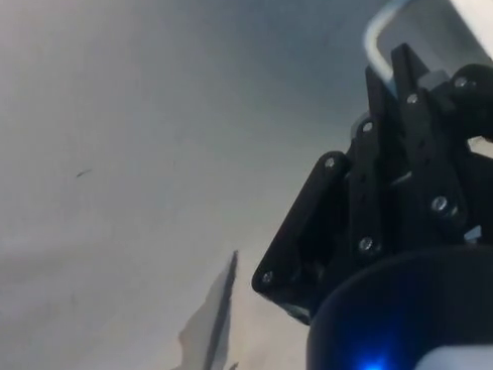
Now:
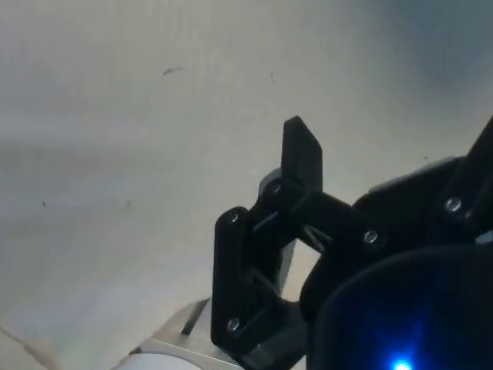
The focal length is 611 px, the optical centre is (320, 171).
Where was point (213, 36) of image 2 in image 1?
[111, 136]
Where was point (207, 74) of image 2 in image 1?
[113, 169]
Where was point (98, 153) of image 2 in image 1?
[33, 258]
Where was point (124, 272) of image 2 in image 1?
[81, 363]
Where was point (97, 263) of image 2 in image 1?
[55, 359]
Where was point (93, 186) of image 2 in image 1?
[35, 288]
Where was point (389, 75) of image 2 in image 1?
[278, 138]
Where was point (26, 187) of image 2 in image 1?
out of view
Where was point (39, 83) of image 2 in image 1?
out of view
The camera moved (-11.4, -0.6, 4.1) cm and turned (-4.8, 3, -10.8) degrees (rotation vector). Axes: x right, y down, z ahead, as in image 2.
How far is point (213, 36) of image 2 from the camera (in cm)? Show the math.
In image 1: (111, 136)
Lens distortion: small
Corrected for the turn = (111, 136) rotated by (4.8, -3, 10.8) degrees = (88, 40)
Disparity in x = 88 - 213 = -125 px
Pixels from centre = 88 - 320 = -232 px
Depth = (focal length * move right - pixels from centre * move ahead) / disparity = (611 * (-11.4) - (-232) * 4.1) / (-125) = (-6965.4 - (-951.2)) / (-125) = -6014.2 / (-125) = 48.1 cm
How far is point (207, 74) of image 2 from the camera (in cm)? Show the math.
In image 1: (113, 169)
Lens distortion: small
Corrected for the turn = (113, 169) rotated by (4.8, -3, 10.8) degrees = (84, 75)
Disparity in x = 84 - 207 = -123 px
Pixels from centre = 84 - 320 = -236 px
Depth = (focal length * move right - pixels from centre * move ahead) / disparity = (611 * (-11.4) - (-236) * 4.1) / (-123) = (-6965.4 - (-967.6)) / (-123) = -5997.8 / (-123) = 48.8 cm
